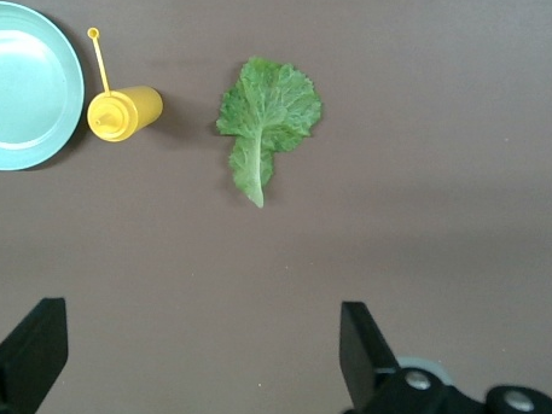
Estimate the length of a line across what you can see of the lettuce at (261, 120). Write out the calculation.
Physical span ~ 14.2 cm
Edge pixels: (230, 168), (297, 69)
Span in the image = sqrt((297 - 230)**2 + (168 - 69)**2) = 120 px
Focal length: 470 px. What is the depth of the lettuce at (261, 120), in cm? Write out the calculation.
Depth = focal length * physical span / span in the image = 470 * 14.2 / 120 = 55.6 cm
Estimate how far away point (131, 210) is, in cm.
59.3
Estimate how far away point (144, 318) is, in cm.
61.4
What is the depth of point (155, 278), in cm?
60.6
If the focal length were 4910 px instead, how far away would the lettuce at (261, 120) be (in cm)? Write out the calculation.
Depth = focal length * physical span / span in the image = 4910 * 14.2 / 120 = 581.0 cm
